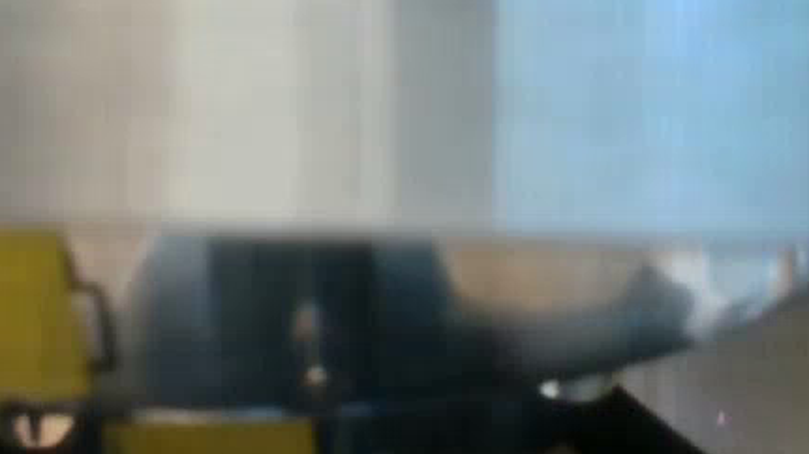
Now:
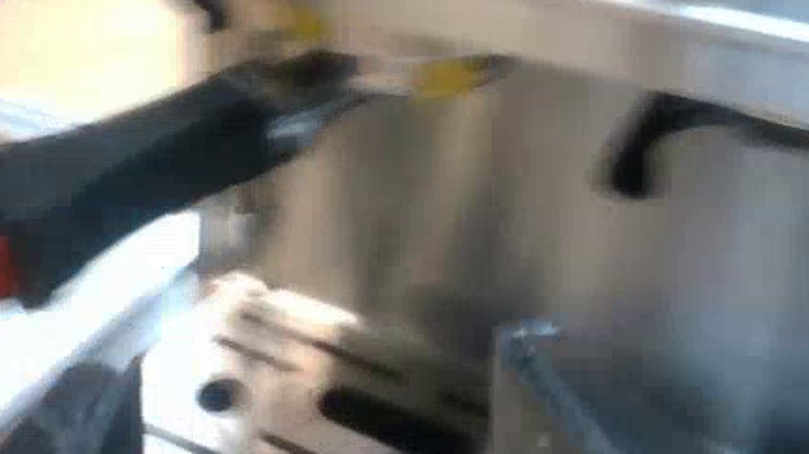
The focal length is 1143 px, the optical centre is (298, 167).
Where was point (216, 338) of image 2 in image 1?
out of view
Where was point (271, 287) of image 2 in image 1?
out of view
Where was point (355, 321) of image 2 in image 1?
out of view
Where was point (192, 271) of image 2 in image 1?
out of view
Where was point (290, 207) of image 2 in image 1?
out of view
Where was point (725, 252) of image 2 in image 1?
out of view
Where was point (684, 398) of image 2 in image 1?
out of view
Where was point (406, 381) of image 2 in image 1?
out of view
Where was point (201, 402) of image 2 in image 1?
out of view
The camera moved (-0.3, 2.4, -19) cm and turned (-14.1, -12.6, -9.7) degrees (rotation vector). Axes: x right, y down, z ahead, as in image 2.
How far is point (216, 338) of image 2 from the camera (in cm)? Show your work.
Match in image 1: out of view, so can't triangulate
Depth by eye ≈ 40.7 cm
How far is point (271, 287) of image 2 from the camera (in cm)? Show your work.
Match in image 1: out of view, so can't triangulate
Depth by eye ≈ 42.7 cm
